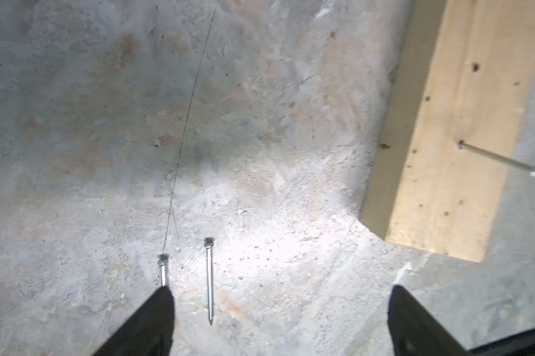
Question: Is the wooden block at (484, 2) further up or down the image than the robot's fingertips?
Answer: up

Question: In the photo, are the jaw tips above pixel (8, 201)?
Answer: no

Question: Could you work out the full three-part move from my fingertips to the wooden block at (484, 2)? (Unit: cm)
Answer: 13.2 centimeters right, then 8.7 centimeters up, then 13.0 centimeters forward

